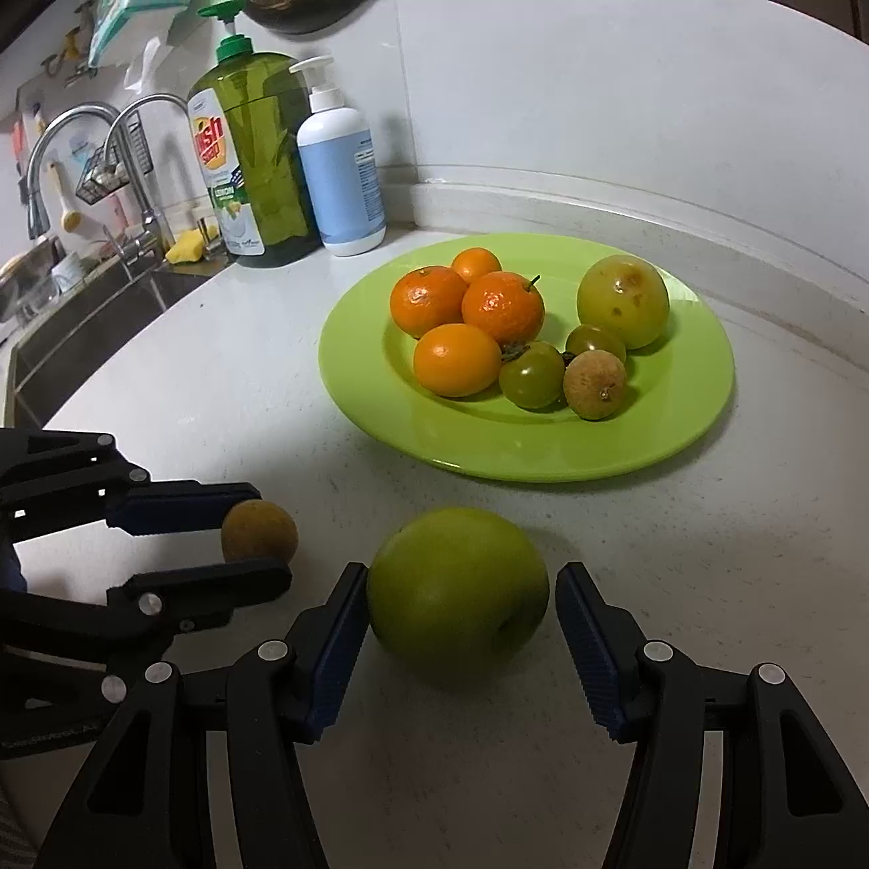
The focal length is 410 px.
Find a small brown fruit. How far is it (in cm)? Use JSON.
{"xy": [594, 386], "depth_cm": 15.1}
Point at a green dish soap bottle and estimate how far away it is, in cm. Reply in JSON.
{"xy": [255, 154], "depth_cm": 24.0}
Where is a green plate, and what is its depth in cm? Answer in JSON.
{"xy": [680, 428], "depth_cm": 14.7}
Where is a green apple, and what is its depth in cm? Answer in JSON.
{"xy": [459, 595], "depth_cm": 8.8}
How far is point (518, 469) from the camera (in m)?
0.142
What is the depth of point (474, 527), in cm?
10.0
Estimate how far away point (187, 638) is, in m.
0.124
